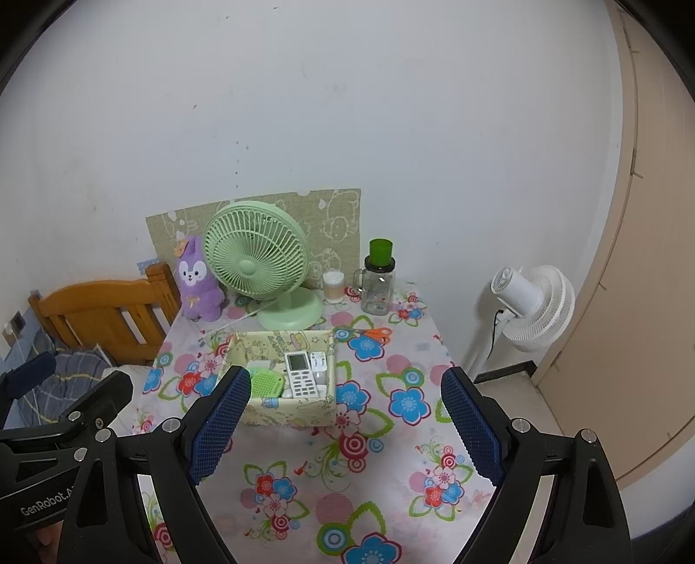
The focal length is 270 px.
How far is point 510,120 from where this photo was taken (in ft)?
1.694

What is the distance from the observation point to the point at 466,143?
56.5cm

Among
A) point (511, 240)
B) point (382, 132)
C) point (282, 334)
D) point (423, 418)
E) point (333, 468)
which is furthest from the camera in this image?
point (511, 240)

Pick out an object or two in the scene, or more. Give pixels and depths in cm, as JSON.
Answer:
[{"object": "green perforated gadget", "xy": [267, 383], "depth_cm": 45.3}, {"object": "pale yellow patterned box", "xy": [287, 408], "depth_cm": 38.2}, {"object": "small white plug", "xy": [319, 361], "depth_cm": 48.4}, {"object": "white remote", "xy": [301, 375], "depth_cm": 46.0}]

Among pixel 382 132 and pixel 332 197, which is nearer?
pixel 382 132

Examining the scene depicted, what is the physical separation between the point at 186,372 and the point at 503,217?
0.975 metres

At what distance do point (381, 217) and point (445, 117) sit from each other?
0.322 meters

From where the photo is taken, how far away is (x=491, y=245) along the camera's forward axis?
0.763 meters

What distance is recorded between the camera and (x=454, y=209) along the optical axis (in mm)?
682

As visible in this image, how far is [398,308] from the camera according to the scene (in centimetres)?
69.9

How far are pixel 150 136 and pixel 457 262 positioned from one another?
0.952 meters

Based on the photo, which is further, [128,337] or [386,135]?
[128,337]

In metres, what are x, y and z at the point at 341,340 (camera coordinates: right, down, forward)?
(-0.010, 0.100, 0.609)

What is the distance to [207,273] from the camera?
2.030ft

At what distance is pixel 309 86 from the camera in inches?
17.88

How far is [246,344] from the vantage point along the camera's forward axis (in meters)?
0.507

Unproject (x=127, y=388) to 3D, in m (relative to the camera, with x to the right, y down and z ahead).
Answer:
(-0.118, 0.049, 0.102)

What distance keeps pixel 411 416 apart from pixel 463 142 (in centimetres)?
66.0
